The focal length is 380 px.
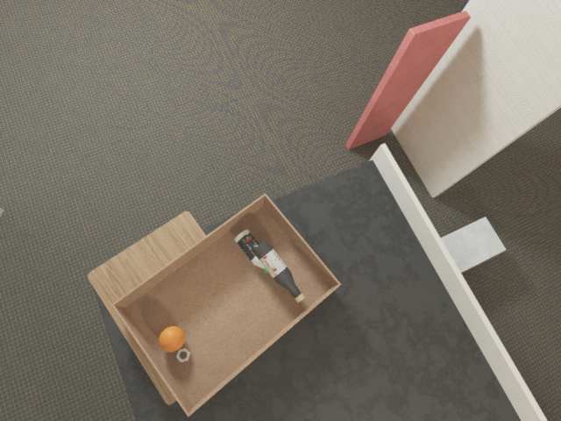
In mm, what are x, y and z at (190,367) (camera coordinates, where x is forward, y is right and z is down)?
(1241, -291, 506)

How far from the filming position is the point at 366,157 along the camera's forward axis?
2470mm

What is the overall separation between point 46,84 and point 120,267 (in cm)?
172.7

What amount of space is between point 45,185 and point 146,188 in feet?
1.860

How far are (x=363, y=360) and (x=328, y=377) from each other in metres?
0.135

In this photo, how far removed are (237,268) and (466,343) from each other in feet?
2.793

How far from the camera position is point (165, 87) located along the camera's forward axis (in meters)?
2.483

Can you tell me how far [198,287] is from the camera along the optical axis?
132.2cm

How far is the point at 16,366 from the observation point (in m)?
1.903

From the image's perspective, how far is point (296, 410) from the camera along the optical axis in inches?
48.68

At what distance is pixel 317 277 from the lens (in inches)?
54.10

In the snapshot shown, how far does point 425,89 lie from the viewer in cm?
210.4

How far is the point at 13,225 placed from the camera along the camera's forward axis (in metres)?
2.114

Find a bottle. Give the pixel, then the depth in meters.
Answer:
[277, 268], 1.260 meters

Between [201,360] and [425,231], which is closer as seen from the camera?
[201,360]

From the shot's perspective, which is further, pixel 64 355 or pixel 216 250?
pixel 64 355

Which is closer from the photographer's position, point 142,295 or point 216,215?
point 142,295

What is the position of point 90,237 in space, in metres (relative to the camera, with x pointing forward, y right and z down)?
(2.137, -1.057, 0.149)
